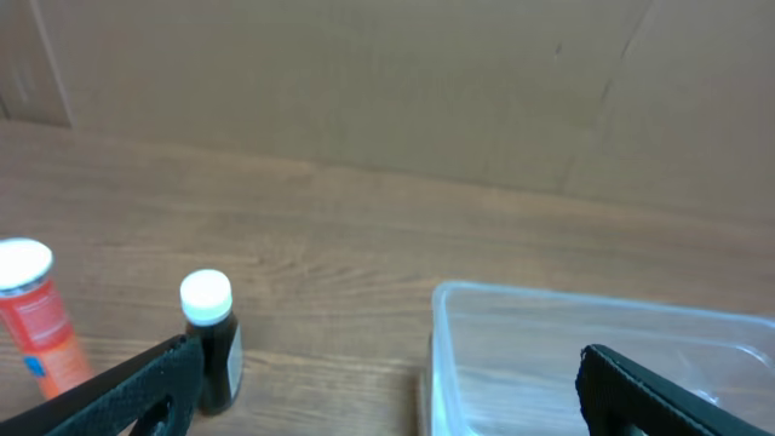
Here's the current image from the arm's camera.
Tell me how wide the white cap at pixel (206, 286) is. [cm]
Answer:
The white cap at pixel (206, 286): about 3.0 cm.
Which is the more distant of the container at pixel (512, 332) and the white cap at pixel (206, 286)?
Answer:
Probably the container.
